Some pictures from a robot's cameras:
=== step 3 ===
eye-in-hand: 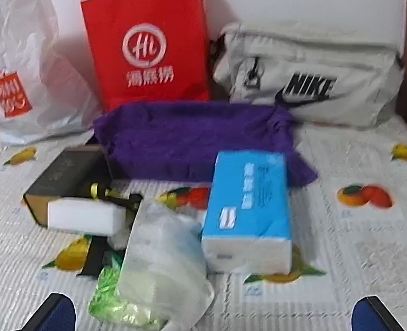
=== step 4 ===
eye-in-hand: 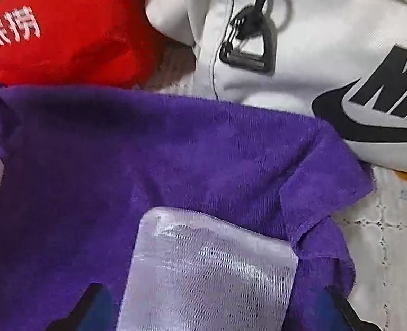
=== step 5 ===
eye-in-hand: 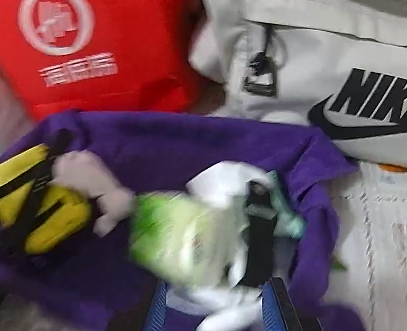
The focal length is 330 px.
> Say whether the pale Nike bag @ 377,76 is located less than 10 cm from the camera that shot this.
no
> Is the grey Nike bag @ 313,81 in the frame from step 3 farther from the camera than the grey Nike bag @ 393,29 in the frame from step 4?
yes
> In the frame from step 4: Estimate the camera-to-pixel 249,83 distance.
19.6 cm
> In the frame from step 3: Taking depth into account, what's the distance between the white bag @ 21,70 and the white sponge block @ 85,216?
38.6 cm
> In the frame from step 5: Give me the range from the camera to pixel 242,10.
26.2 cm
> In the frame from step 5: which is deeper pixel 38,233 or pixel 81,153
pixel 81,153
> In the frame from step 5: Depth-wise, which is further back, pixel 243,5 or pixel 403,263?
pixel 243,5
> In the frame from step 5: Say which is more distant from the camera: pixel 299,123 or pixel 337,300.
pixel 299,123
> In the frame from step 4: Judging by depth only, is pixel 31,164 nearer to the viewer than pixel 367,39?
no
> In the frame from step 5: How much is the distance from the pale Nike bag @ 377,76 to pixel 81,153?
27.5 cm
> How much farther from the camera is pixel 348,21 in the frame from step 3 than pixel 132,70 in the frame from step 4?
41.0 cm
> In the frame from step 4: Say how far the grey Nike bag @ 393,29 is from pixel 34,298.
25.4 cm
